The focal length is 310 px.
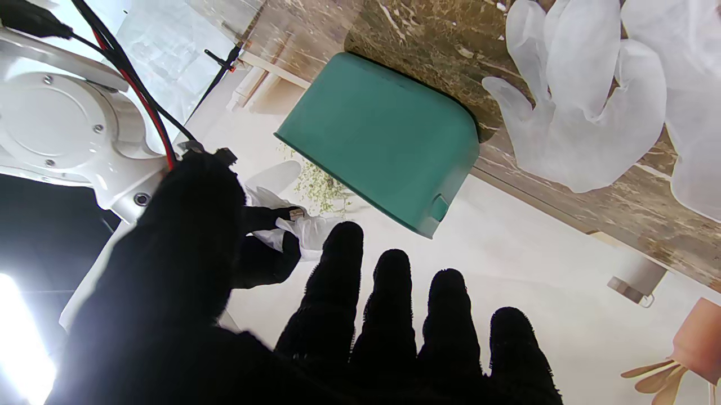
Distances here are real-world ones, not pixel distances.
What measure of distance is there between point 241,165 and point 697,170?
36.94 inches

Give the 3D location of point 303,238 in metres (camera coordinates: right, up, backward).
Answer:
(-0.069, -0.035, -0.348)

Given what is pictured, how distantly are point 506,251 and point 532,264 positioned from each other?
0.05m

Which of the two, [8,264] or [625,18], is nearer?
[625,18]

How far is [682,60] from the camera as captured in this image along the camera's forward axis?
138 mm

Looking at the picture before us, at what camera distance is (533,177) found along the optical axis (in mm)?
418

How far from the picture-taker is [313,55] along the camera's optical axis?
51.3 centimetres

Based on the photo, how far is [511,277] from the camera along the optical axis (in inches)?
22.23

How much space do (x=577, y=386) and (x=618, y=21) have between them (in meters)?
0.55

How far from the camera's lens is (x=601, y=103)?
7.26 inches

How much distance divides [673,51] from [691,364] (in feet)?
1.75

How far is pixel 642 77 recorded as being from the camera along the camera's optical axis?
0.517ft

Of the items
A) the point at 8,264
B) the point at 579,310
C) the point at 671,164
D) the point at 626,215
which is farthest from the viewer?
the point at 8,264

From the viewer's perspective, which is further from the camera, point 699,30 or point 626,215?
point 626,215

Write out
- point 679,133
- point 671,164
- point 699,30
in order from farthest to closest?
point 671,164
point 679,133
point 699,30

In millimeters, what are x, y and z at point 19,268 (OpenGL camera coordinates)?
(-2546, -451, -2223)

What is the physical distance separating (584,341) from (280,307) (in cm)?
63.5

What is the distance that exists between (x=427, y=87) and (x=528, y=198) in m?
0.31

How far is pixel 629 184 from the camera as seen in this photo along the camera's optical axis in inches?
11.09

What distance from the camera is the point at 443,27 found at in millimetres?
239

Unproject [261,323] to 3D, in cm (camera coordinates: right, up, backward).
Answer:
(-26.7, -29.9, -79.0)

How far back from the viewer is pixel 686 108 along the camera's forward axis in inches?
6.14
